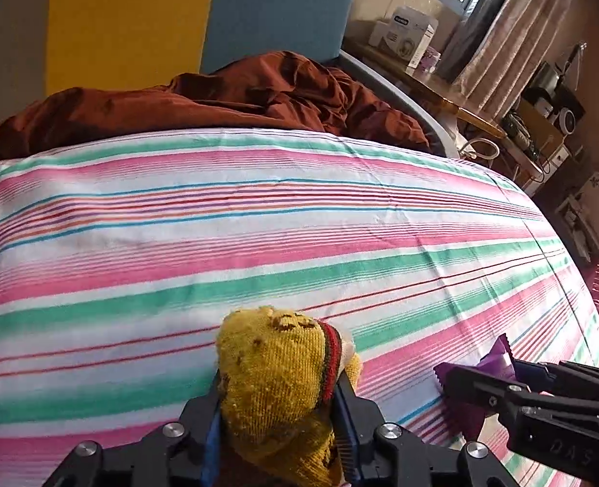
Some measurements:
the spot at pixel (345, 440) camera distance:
74 mm
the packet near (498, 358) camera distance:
142 mm
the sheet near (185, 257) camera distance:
154 mm
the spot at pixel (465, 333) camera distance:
191 mm
